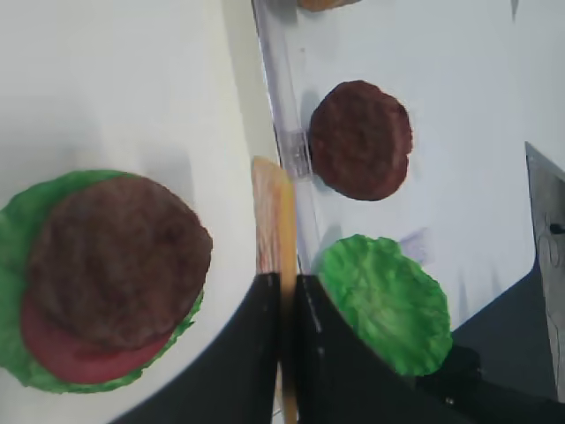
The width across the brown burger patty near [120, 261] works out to 0.088 metres.
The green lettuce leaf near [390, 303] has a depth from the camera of 0.339 metres.
